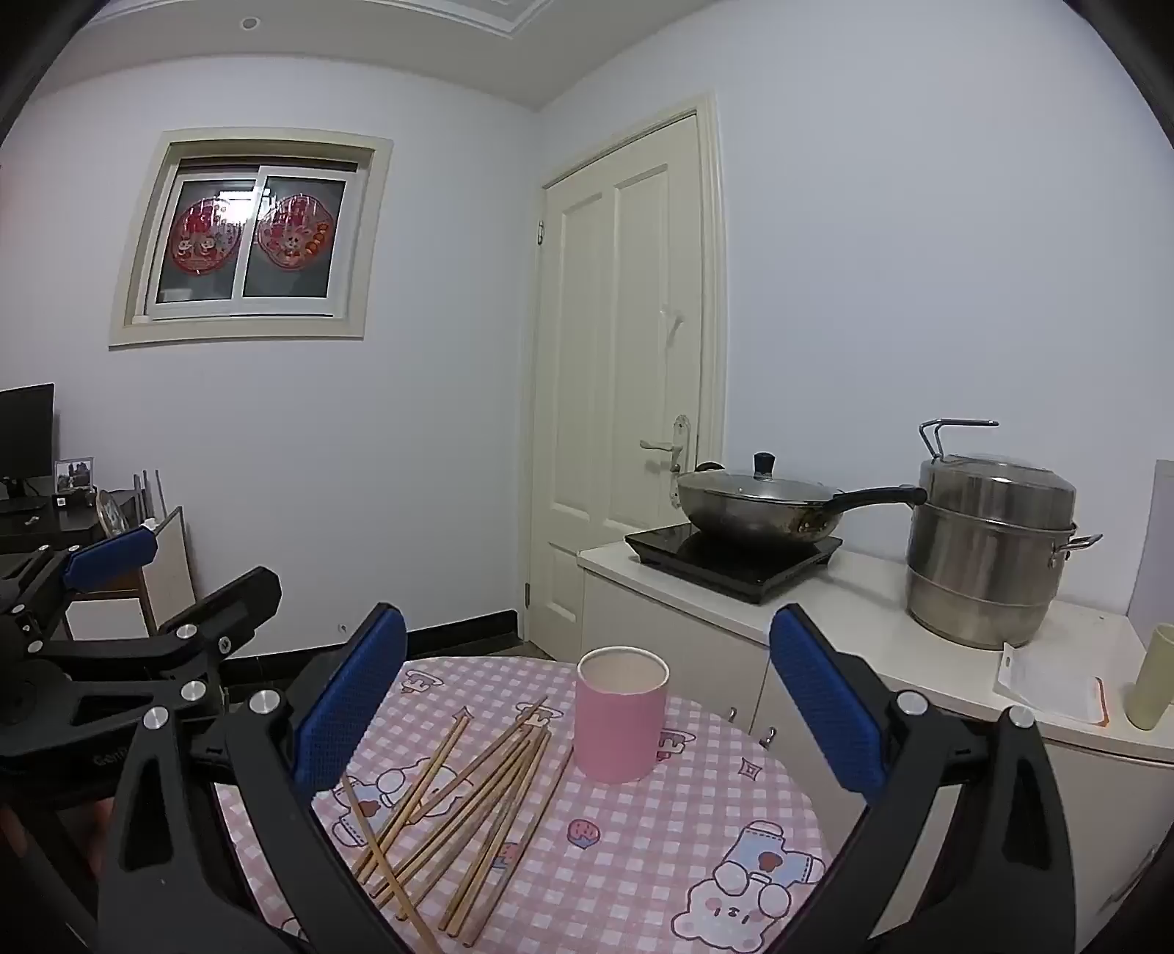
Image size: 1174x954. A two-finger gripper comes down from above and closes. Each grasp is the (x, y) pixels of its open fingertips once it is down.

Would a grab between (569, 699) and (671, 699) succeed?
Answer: Yes

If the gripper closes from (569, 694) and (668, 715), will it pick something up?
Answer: Yes

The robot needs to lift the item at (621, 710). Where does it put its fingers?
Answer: [[570, 692], [671, 699]]

